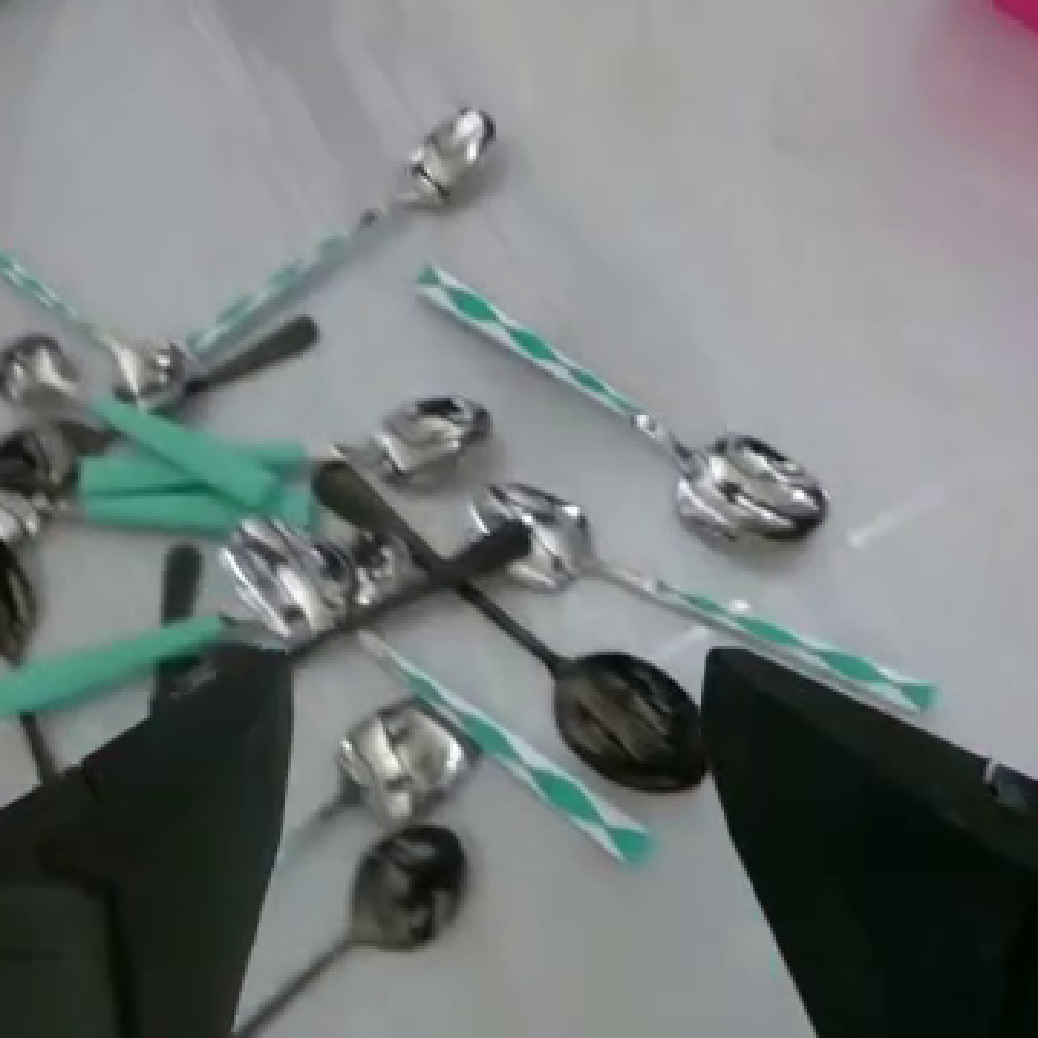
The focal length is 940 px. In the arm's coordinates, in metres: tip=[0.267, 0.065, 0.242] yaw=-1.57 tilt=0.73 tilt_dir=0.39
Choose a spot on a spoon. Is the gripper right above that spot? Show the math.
Spoon: pixel (416, 869)
Where the gripper would land: (649, 771)
Error right in the picture ~ -0.084 m
Error up in the picture ~ -0.033 m
Picture right, in the arm's axes = (cos(yaw), sin(yaw)) = (cos(-1.57), sin(-1.57)) = (0.001, -1.000)
Picture up, in the arm's axes = (-sin(yaw), cos(yaw)) = (1.000, 0.001)
Move = error right * picture right + error up * picture up = -0.084 * (0.001, -1.000) + (-0.033) * (1.000, 0.001) = (-0.033, 0.084) m
New position = tip + move = (0.267, 0.065) + (-0.033, 0.084) = (0.234, 0.149) m
Length of the move = sqrt((-0.033)**2 + 0.084**2) = 0.090 m
Lined up (within 0.02 m)? 0.090 >= 0.02, so no
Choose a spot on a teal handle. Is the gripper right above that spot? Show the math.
Teal handle: pixel (50, 681)
Where the gripper would land: (649, 771)
Error right in the picture ~ -0.245 m
Error up in the picture ~ 0.039 m
Picture right, in the arm's axes = (cos(yaw), sin(yaw)) = (cos(-1.57), sin(-1.57)) = (0.001, -1.000)
Picture up, in the arm's axes = (-sin(yaw), cos(yaw)) = (1.000, 0.001)
Move = error right * picture right + error up * picture up = -0.245 * (0.001, -1.000) + 0.039 * (1.000, 0.001) = (0.039, 0.245) m
New position = tip + move = (0.267, 0.065) + (0.039, 0.245) = (0.306, 0.310) m
Length of the move = sqrt(0.039**2 + 0.245**2) = 0.248 m
Lined up (within 0.02 m)? 0.248 >= 0.02, so no
